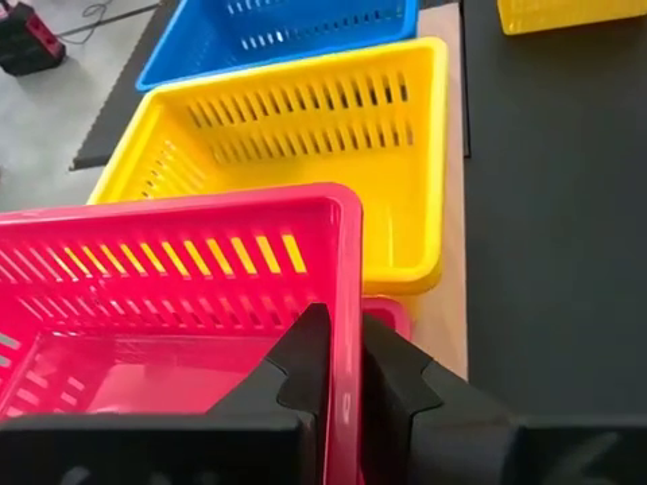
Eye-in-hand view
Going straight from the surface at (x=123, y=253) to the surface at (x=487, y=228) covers 0.309 m.
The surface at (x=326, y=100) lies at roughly 0.213 m from the camera.
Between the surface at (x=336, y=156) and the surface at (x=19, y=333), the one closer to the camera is the surface at (x=19, y=333).
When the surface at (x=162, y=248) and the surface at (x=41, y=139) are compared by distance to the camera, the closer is the surface at (x=162, y=248).
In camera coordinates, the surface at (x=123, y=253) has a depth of 0.136 m.
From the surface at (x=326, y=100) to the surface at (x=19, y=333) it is 0.171 m.
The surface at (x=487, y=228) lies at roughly 0.372 m from the camera.
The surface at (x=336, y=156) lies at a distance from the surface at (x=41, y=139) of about 2.946 m.
